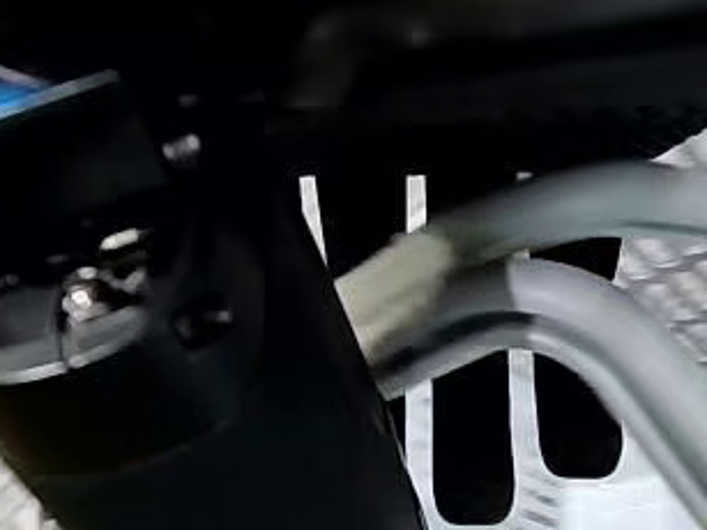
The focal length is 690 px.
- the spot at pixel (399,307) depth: 0.09 meters
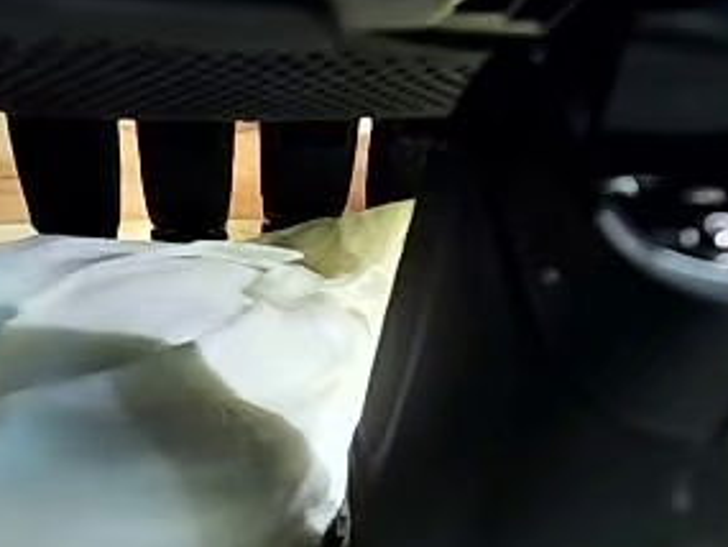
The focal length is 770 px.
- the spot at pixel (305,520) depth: 0.08 meters
